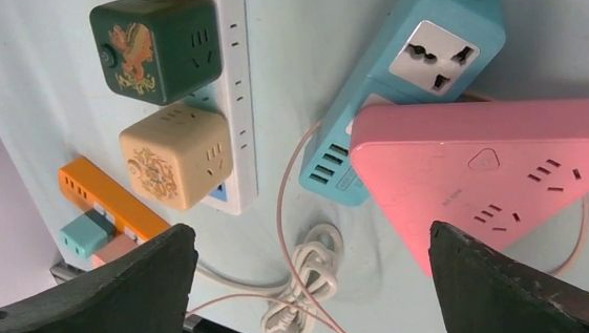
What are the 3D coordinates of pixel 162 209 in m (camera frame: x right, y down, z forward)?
(-0.149, 0.049, 0.516)

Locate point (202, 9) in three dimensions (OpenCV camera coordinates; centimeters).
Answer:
(-5.8, -9.9, 28.9)

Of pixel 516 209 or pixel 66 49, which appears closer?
pixel 516 209

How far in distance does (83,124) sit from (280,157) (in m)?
0.277

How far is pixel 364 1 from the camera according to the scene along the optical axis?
274mm

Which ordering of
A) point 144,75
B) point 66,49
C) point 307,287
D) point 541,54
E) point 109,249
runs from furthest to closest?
point 109,249, point 66,49, point 307,287, point 144,75, point 541,54

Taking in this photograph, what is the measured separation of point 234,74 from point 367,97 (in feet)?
0.402

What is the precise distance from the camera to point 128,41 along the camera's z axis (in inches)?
10.75

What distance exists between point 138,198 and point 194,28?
301 millimetres

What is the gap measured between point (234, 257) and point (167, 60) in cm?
26.5

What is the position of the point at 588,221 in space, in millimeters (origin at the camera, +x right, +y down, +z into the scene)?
(174, 32, 258)

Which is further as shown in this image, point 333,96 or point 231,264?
point 231,264

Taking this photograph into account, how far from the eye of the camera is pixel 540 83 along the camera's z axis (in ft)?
0.787

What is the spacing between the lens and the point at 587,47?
220 mm

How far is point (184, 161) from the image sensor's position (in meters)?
0.309

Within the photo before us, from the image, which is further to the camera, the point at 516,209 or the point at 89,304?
the point at 516,209

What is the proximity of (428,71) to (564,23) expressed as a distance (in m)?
0.071

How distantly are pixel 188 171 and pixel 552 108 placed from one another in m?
0.226

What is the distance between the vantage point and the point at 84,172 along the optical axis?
54.1 cm

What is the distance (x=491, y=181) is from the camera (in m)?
0.232

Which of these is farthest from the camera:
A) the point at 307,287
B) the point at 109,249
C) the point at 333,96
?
the point at 109,249

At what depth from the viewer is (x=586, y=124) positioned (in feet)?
0.680

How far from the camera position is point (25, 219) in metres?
0.787
